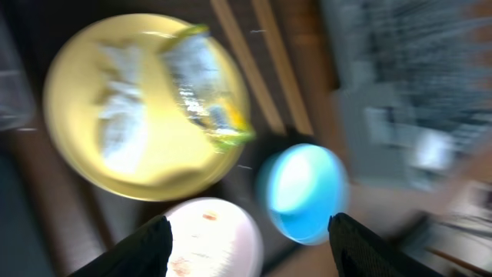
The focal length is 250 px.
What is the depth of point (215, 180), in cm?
29.7
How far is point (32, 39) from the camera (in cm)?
21.3
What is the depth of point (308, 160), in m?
0.35
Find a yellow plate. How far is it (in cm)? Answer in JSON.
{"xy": [181, 166], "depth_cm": 27.4}
